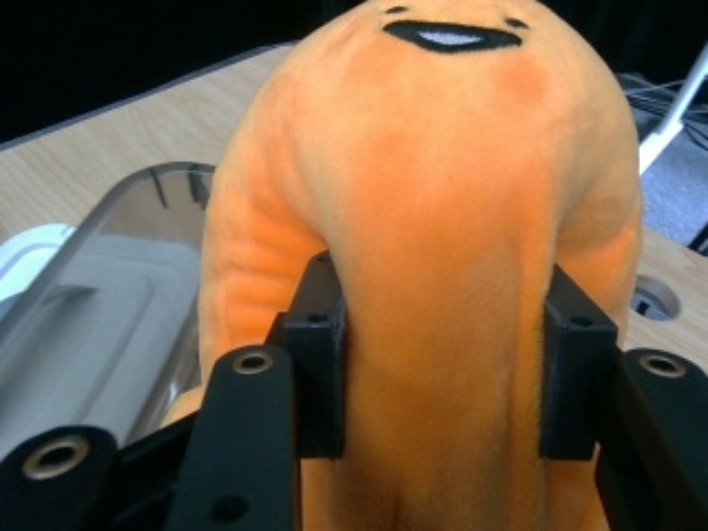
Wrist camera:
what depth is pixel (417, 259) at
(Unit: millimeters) 79 mm
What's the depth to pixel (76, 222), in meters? 0.43 m
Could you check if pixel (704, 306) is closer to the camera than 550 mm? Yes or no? yes
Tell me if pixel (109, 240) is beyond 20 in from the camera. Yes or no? no
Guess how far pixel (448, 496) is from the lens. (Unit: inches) 3 in
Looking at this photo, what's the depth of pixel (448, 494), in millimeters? 86 mm
